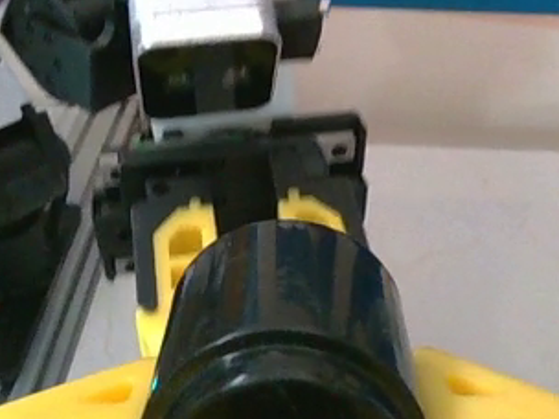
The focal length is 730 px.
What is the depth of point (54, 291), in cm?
57.0
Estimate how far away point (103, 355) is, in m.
0.516
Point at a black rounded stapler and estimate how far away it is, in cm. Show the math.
Location: (276, 386)
Opposite edges: (149, 394), (414, 394)
Apparent size = 414 − 149 = 265 px
Actual size ≈ 2.4 cm
Distance = focal length × actual size ÷ apparent size = 730 × 2.4 ÷ 265 = 6.6 cm
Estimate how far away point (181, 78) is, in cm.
21.4
